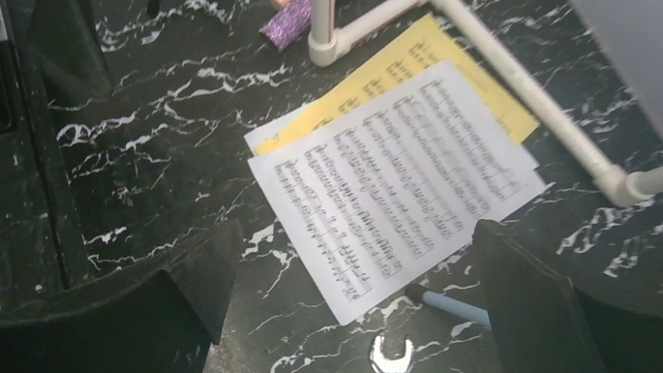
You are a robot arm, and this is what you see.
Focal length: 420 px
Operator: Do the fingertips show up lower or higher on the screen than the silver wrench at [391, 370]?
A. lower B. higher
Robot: B.
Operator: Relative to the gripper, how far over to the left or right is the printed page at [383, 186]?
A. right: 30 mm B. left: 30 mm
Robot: A.
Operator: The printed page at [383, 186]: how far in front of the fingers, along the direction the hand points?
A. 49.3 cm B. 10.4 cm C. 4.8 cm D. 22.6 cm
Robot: D.
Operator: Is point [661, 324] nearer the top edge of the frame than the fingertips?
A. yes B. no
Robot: B.
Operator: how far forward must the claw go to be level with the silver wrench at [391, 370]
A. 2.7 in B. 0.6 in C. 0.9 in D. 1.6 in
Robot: D.
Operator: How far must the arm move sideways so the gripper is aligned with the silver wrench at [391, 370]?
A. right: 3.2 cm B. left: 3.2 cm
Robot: A.
